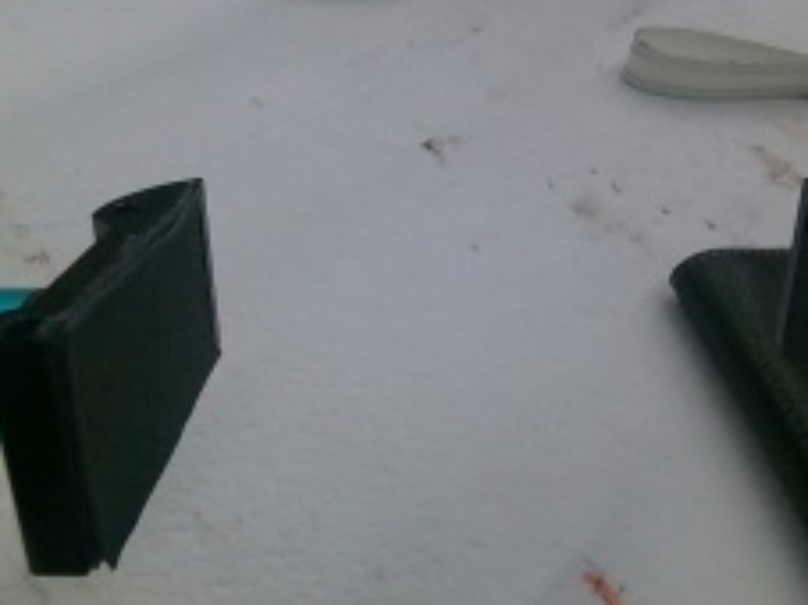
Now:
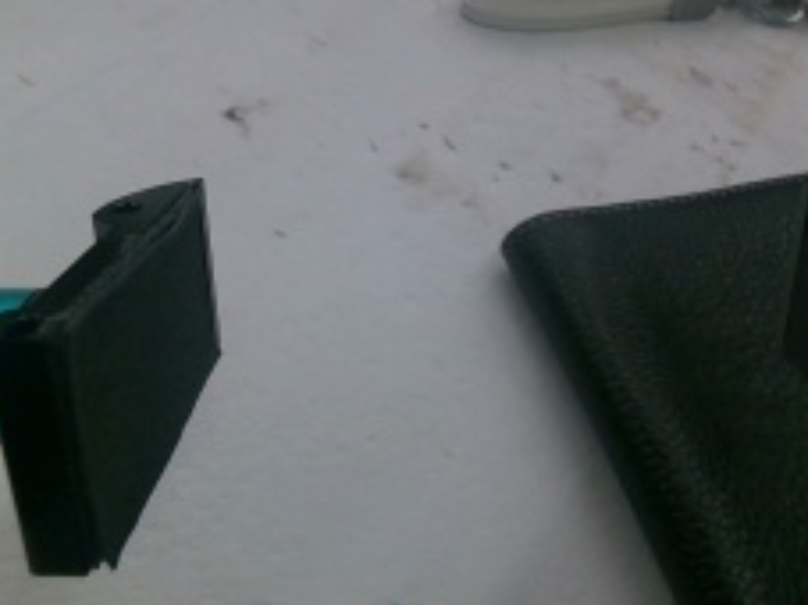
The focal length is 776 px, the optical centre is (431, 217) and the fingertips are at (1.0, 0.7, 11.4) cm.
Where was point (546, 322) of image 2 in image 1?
[712, 344]
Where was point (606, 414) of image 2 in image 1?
[774, 422]
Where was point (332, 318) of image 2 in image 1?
[522, 322]
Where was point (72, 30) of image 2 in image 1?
[292, 65]
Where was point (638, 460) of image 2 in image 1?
[805, 463]
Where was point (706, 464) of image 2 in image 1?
out of view
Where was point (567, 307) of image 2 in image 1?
[736, 329]
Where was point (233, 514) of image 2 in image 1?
[445, 471]
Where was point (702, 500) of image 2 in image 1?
out of view
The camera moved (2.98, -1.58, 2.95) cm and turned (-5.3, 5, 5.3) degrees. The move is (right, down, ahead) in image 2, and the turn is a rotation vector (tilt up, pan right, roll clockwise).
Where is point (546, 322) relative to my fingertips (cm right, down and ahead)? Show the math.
In image 1: (712, 344)
Lens distortion: small
Corrected for the turn = (712, 344) rotated by (5.3, -5, -5.3) degrees = (642, 246)
Shift in x = 642 - 546 = 96 px
Pixels from centre = 642 - 431 = 211 px
Depth = (focal length * move right - pixels from centre * move ahead) / shift = (776 * 2.98 - 211 * 2.95) / 96 = (2312.48 - 622.45) / 96 = 1690.03 / 96 = 17.6 cm
Right of the camera = (x - centre x) * depth / focal length = (546 - 431) * 17.6 / 776 = 2.6 cm
Down from the camera = (y - centre y) * depth / focal length = (322 - 217) * 17.6 / 776 = 2.4 cm
Offset = (right, down, depth) - fingertips = (2.6, 2.4, 17.6) - (1.0, 0.7, 11.4) = (1.6, 1.7, 6.2) cm
Between the fingers? no
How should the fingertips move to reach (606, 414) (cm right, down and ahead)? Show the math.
In image 1: (774, 422)
Lens distortion: small
Corrected for the turn = (774, 422) rotated by (5.3, -5, -5.3) degrees = (704, 314)
Shift in y = 314 - 414 = -100 px
Pixels from centre = 314 - 217 = 97 px
Depth = (focal length * move down - pixels from centre * move ahead) / shift = (776 * (-1.58) - 97 * 2.95) / (-100) = (-1226.08 - 286.15) / (-100) = -1512.23 / (-100) = 15.1 cm
Right of the camera = (x - centre x) * depth / focal length = (606 - 431) * 15.1 / 776 = 3.4 cm
Down from the camera = (y - centre y) * depth / focal length = (414 - 217) * 15.1 / 776 = 3.8 cm
Offset = (right, down, depth) - fingertips = (3.4, 3.8, 15.1) - (1.0, 0.7, 11.4) = (2.4, 3.1, 3.7) cm
Between the fingers? no
